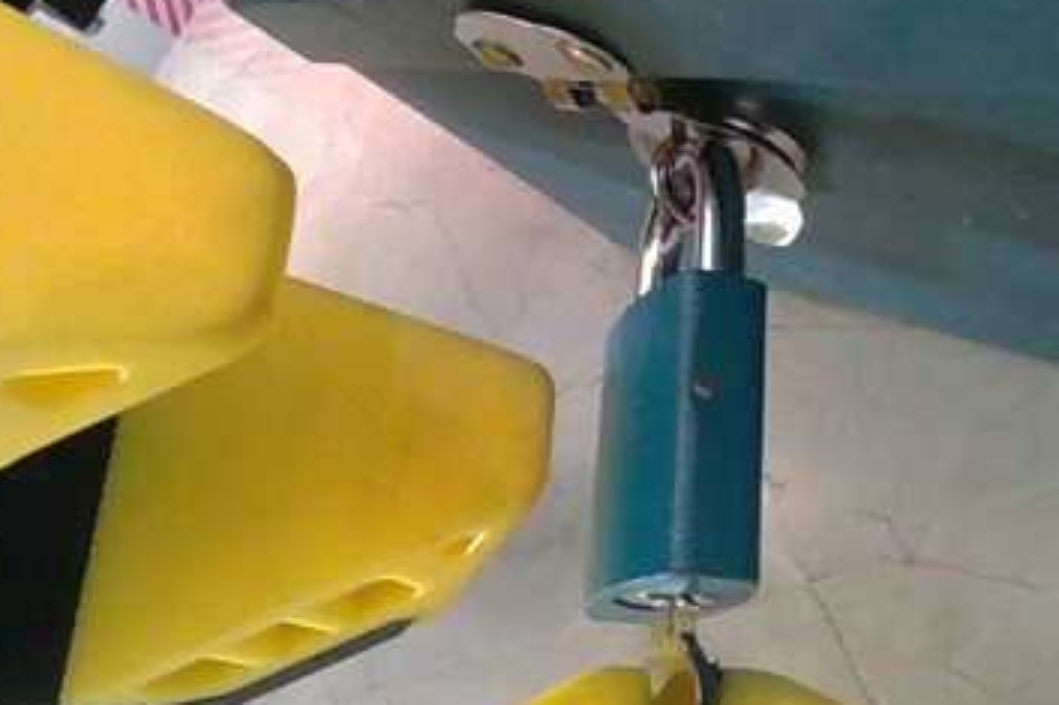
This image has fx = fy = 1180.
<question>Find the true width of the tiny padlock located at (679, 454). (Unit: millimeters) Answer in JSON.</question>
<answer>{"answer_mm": 13}</answer>
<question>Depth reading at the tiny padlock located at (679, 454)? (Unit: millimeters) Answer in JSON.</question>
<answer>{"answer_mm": 87}</answer>
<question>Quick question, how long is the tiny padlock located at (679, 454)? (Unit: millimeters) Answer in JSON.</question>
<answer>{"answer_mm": 38}</answer>
